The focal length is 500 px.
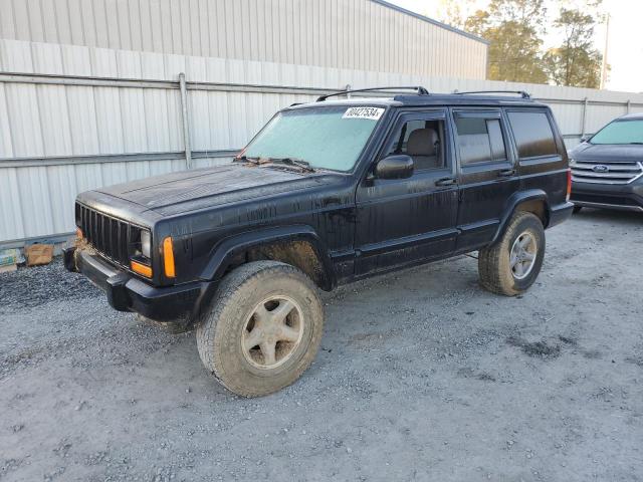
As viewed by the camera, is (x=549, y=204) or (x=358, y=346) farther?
(x=549, y=204)

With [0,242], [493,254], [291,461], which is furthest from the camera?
[0,242]

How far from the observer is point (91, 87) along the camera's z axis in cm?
666

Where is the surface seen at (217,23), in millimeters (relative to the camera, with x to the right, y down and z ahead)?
(-2481, -5190, 11867)

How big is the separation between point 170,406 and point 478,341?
7.98ft

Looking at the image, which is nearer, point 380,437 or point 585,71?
point 380,437

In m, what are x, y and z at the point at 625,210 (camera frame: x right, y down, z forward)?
(5.36, -0.54, 8.77)

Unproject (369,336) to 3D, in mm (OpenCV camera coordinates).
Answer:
(401, 806, 4180)

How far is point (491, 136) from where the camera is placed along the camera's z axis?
4637 millimetres

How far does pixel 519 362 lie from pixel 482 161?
1.81 m

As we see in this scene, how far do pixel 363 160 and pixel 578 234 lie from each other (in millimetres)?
5951

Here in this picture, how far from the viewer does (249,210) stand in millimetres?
3104

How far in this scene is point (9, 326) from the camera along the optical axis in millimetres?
4367

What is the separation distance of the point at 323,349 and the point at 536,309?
2219mm

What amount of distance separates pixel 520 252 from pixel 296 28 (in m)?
10.6

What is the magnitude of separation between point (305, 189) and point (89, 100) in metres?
4.68

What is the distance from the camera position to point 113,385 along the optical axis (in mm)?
3410

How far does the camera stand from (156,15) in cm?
1092

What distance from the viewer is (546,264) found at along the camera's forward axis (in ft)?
20.8

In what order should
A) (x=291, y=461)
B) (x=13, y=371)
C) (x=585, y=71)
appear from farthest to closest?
(x=585, y=71) > (x=13, y=371) > (x=291, y=461)

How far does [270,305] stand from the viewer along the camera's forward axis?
340cm

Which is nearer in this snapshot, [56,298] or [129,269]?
[129,269]

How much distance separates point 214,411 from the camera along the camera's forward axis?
3.10m
